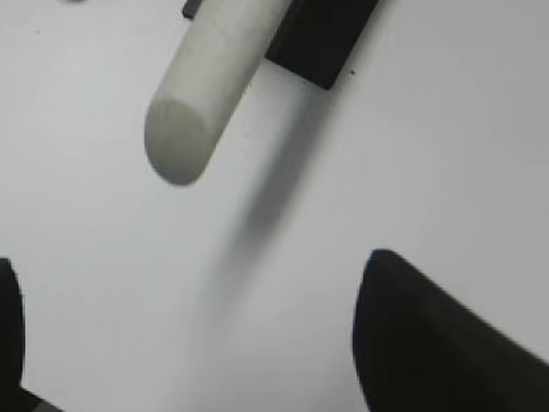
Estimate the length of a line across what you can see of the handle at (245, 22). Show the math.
Physical span ≈ 1.9 cm
Edge pixels: (204, 1), (273, 37)
Apparent span = √((273 − 204)² + (37 − 1)²) = 78 px
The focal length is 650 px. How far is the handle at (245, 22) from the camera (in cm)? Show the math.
Depth = focal length × physical span / apparent span = 650 × 1.9 / 78 = 15.8 cm
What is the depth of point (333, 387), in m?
0.288
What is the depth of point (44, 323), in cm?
29.1
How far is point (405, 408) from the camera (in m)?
0.100
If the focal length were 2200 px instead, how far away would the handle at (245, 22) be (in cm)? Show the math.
Depth = focal length × physical span / apparent span = 2200 × 1.9 / 78 = 53.6 cm
